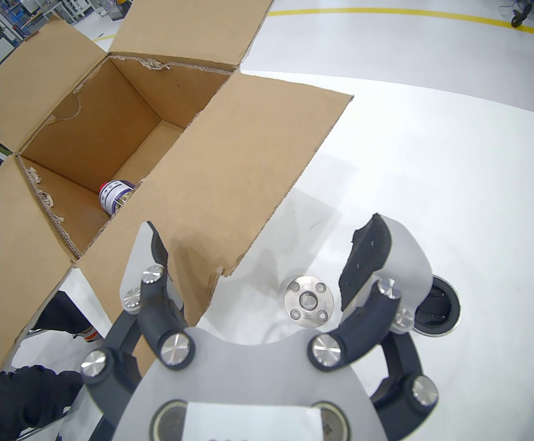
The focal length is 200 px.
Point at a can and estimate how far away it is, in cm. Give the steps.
Pixel: (114, 193)
Endpoints: (101, 207), (124, 180)
Span in the image = √((124 − 101)² + (207 − 180)²) = 35 px
Real span ≈ 5.6 cm
Depth = focal length × real span / span in the image = 200 × 5.6 / 35 = 32.0 cm
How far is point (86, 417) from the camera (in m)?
0.512
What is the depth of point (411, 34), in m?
1.207
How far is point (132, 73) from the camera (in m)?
0.328
